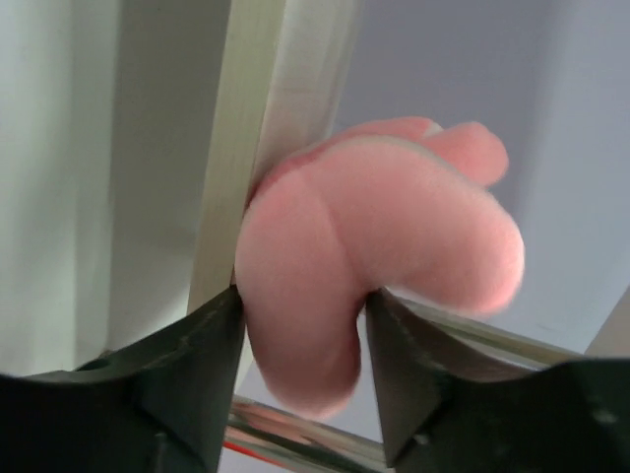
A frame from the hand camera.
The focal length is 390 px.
**Which is closer: the surface at (506, 270), the surface at (259, 350)?**
surface at (506, 270)

**Range to the surface at (128, 29) in centimetres? Number only.**
13.5

**please estimate depth for the surface at (3, 276)
(in centimetres) Number only.**
11.6

